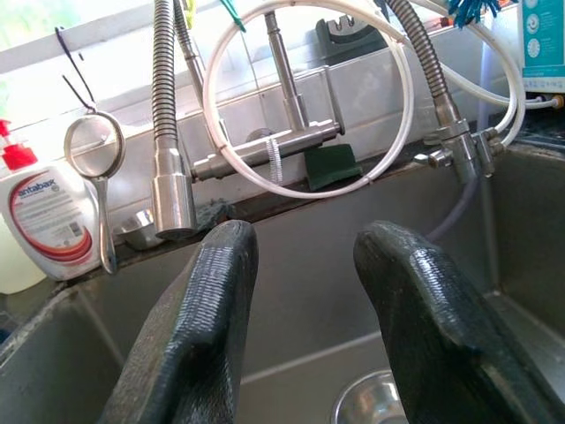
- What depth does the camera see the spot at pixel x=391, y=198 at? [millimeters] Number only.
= 426
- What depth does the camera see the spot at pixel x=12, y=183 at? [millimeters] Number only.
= 376
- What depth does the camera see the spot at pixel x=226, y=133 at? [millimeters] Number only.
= 405
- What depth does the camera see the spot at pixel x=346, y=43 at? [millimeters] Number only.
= 460
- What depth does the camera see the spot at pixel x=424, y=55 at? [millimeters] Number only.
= 281
